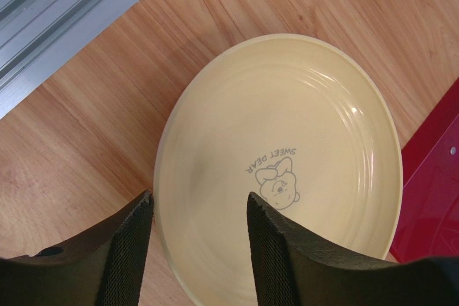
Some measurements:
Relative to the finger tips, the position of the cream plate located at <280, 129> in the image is higher.
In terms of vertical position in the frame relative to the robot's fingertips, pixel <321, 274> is further down.
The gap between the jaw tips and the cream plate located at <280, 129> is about 9.5 cm.
